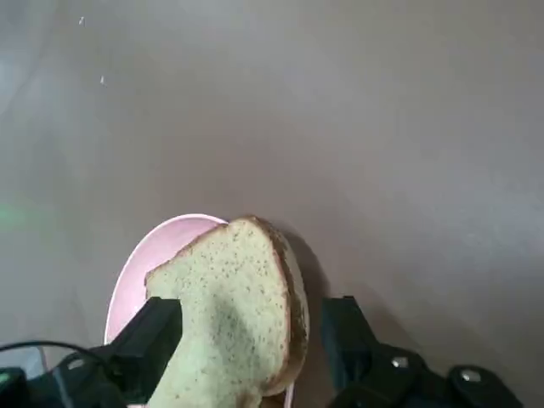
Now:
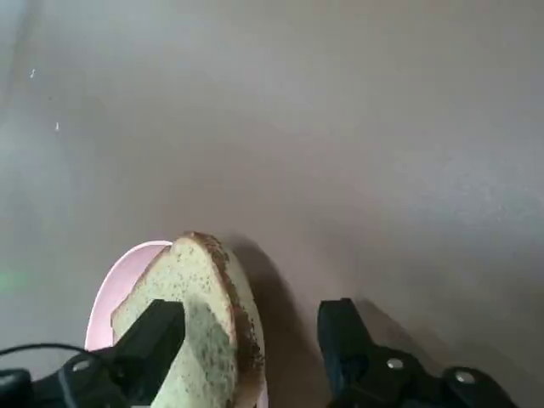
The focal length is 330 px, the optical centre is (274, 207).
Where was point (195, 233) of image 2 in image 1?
[257, 218]
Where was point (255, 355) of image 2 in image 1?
[302, 340]
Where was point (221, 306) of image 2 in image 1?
[277, 290]
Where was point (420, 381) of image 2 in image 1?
on the gripper
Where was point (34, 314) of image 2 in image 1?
[54, 258]
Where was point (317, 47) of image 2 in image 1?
[396, 60]
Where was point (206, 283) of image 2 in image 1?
[262, 266]
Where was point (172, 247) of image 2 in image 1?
[228, 226]
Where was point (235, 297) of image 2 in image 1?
[291, 285]
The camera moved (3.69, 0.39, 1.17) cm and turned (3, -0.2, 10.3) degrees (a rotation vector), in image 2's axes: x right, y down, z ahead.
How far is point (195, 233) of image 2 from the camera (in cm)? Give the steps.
Same point in image 1: (257, 218)
Lens distortion: small
Without the rotation = (257, 218) rotated by (-3, 0.2, -10.3) degrees = (262, 238)
Disparity in x = 262 - 195 = 67 px
Pixels from centre = 262 - 274 = -12 px
Depth = (focal length * move right - pixels from centre * move ahead) / disparity = (330 * 3.69 - (-12) * 1.17) / 67 = (1217.7 - (-14.04)) / 67 = 1231.74 / 67 = 18.4 cm
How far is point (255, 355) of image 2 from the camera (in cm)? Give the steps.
Same point in image 1: (302, 340)
Lens distortion: small
Without the rotation = (302, 340) rotated by (-3, 0.2, -10.3) degrees = (329, 353)
Disparity in x = 329 - 255 = 74 px
Pixels from centre = 329 - 274 = 55 px
Depth = (focal length * move right - pixels from centre * move ahead) / disparity = (330 * 3.69 - 55 * 1.17) / 74 = (1217.7 - 64.35) / 74 = 1153.35 / 74 = 15.6 cm
